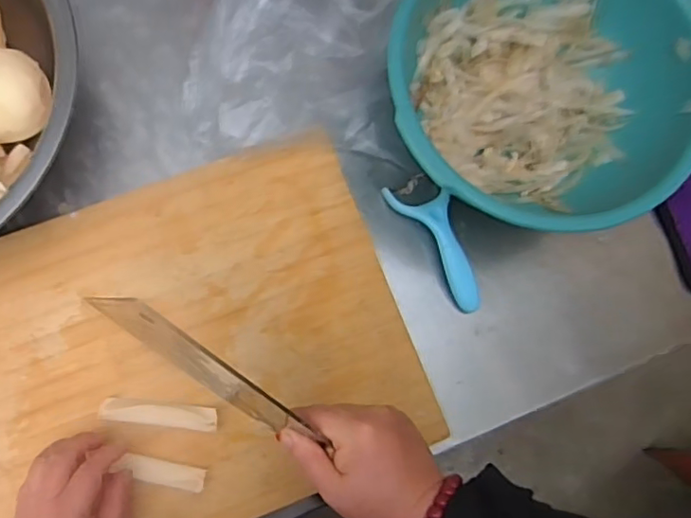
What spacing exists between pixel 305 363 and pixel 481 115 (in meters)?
0.309

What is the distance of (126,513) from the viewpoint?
0.415 m

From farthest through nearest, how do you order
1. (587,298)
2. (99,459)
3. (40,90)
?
(587,298), (40,90), (99,459)

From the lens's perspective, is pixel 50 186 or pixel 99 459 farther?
pixel 50 186

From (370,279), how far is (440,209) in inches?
3.93

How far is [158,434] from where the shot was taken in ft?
1.539

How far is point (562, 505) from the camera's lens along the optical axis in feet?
4.698

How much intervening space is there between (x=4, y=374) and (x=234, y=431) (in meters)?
0.215

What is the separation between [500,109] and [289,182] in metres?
0.230

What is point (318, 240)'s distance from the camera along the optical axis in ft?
1.797

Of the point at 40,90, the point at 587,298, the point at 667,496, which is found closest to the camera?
the point at 40,90

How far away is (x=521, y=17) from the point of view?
645 mm

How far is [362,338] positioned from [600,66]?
36.9 cm

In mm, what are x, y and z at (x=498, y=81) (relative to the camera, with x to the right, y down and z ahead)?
(143, -172, 628)

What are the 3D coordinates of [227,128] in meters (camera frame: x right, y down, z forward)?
(-0.110, -0.119, 0.521)

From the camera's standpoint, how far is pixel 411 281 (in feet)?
1.960

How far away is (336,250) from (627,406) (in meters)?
1.167

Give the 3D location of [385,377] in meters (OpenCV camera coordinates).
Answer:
(0.033, 0.110, 0.531)

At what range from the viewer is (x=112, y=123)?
549mm

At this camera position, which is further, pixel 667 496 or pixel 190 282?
pixel 667 496

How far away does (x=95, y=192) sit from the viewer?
0.533 m

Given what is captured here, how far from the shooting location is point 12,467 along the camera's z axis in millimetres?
436

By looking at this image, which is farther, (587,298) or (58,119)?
(587,298)
